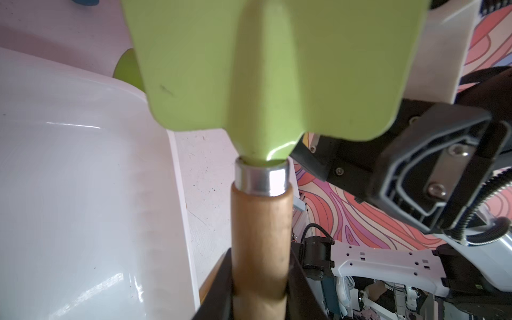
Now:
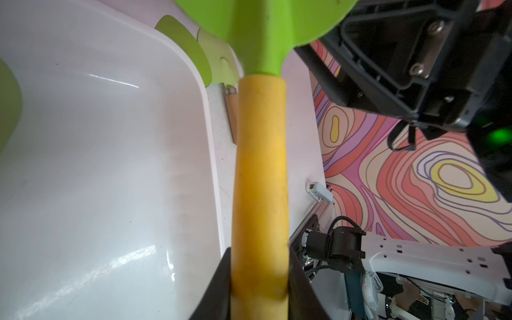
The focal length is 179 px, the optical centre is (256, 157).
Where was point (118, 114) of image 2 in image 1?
[78, 158]
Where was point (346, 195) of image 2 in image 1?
[317, 201]
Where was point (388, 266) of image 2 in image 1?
[354, 271]
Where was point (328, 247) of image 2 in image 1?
[301, 257]
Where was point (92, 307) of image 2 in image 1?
out of view
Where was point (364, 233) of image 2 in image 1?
[333, 242]
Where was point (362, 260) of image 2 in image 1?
[332, 269]
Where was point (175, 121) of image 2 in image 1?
[142, 158]
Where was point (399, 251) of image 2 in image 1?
[362, 258]
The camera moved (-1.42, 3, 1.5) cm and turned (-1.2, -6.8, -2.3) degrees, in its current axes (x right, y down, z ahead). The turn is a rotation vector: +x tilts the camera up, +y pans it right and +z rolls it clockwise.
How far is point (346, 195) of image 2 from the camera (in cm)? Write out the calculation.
In image 1: (317, 201)
Lens distortion: small
Without the rotation = (317, 201) rotated by (1.2, 6.8, 2.3) degrees = (340, 202)
Shift in y = 202 − 195 = 7 px, too small to triangulate
Estimated depth ≈ 66.7 cm
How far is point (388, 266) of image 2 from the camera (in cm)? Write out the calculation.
In image 1: (354, 271)
Lens distortion: small, but non-square pixels can throw off triangulation
Estimated depth ≈ 35.0 cm
